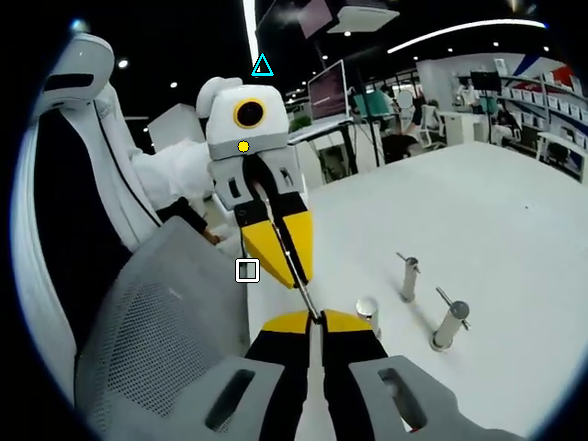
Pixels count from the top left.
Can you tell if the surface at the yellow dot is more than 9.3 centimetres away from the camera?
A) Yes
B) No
A
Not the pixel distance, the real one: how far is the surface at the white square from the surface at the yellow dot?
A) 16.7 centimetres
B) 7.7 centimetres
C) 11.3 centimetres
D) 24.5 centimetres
D
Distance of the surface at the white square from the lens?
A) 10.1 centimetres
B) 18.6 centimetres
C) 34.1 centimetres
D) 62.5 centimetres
C
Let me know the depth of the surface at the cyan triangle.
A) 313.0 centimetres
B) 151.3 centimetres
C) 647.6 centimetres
A
